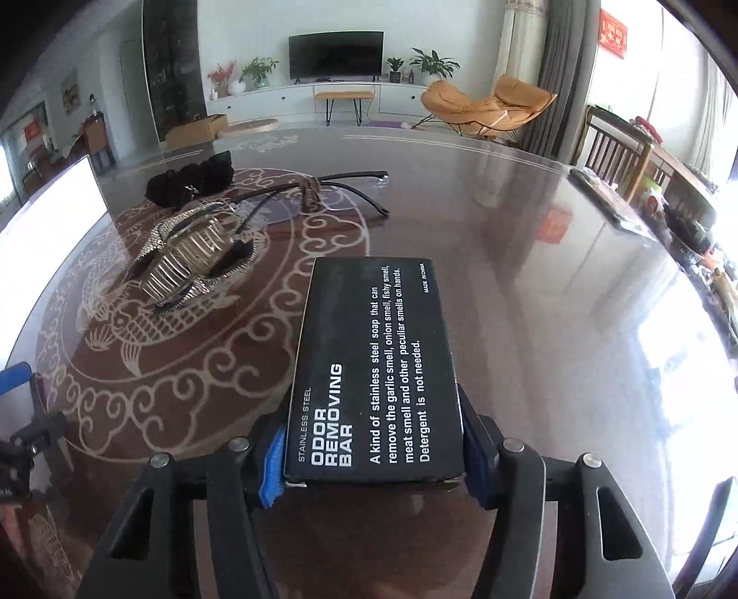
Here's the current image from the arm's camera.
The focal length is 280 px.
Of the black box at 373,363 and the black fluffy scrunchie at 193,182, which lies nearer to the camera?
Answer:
The black box
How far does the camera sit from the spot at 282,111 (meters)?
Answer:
2.080 meters
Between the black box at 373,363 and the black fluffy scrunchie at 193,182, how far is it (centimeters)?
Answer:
26.6 centimeters
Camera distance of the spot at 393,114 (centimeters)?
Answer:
210.9 centimeters
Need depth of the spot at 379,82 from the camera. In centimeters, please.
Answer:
189.1 centimeters
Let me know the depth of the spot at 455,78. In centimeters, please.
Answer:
183.6 centimeters
